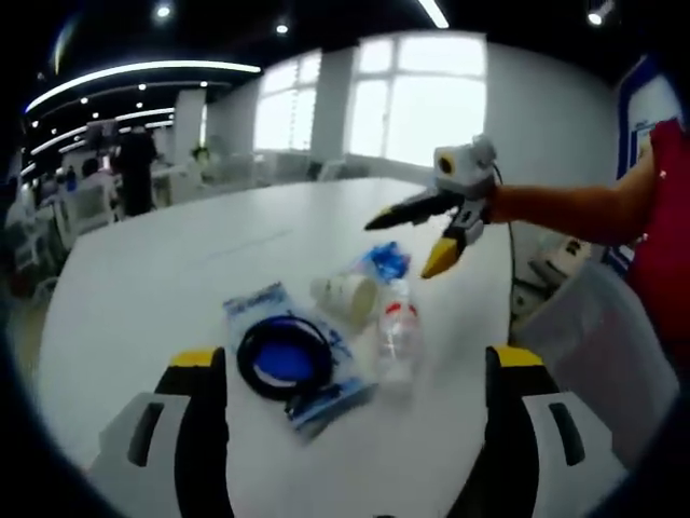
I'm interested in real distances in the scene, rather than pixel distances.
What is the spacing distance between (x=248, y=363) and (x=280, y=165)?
267.9 centimetres

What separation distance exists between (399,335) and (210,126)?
672.5 centimetres

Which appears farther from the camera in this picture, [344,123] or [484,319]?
[344,123]

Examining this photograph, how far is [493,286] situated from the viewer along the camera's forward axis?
0.450m

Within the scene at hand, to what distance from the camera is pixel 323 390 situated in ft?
0.648

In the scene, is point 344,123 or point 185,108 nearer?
point 344,123

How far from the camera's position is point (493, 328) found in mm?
321

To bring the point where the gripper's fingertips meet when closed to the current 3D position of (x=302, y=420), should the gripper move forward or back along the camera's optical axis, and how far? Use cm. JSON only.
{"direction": "forward", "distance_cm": 3.4}

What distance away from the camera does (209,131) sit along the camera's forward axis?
456.3 centimetres

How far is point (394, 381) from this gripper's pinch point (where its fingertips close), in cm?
12.7

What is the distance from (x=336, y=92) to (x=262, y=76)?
2.249 m

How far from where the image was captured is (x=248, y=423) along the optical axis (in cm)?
15.9

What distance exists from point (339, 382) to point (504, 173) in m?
2.455

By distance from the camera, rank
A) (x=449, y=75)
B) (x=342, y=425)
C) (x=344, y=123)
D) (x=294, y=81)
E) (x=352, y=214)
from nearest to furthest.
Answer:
(x=342, y=425), (x=352, y=214), (x=449, y=75), (x=344, y=123), (x=294, y=81)

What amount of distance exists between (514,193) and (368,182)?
1.443 metres

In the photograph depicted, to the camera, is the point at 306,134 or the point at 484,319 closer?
the point at 484,319

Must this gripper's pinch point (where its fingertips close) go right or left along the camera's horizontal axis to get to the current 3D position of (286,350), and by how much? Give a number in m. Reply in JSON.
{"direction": "left", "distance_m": 0.077}

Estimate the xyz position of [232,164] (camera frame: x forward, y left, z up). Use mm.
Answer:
(2190, 1381, 1003)

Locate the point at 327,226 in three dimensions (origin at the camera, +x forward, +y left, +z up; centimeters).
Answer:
(68.6, 8.2, 8.2)

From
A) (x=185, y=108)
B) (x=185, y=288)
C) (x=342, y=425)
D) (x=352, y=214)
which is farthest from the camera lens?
(x=185, y=108)

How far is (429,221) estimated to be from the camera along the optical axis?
86.4cm

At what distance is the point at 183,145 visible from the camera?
374.6 centimetres

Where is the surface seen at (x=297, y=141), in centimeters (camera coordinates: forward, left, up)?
(336.9, 94.2, 182.7)

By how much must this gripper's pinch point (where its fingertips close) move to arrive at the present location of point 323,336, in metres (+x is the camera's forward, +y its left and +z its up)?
(0.158, 0.037, -0.057)

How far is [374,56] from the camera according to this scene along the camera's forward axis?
7.175 feet

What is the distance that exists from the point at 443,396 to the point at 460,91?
2.723m

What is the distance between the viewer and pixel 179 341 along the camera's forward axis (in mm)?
224
